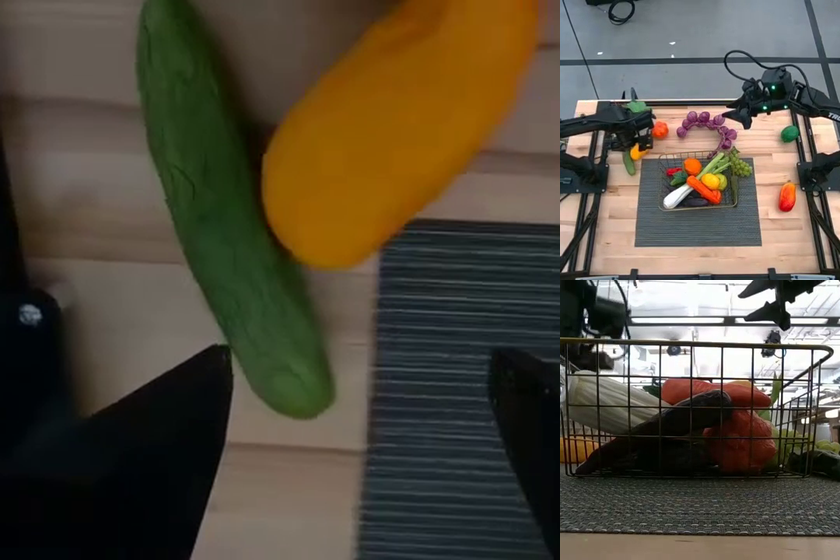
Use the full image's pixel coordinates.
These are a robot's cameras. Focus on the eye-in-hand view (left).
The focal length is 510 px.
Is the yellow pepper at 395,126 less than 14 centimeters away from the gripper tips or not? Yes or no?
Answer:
yes
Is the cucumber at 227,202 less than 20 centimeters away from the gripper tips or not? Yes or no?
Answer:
yes
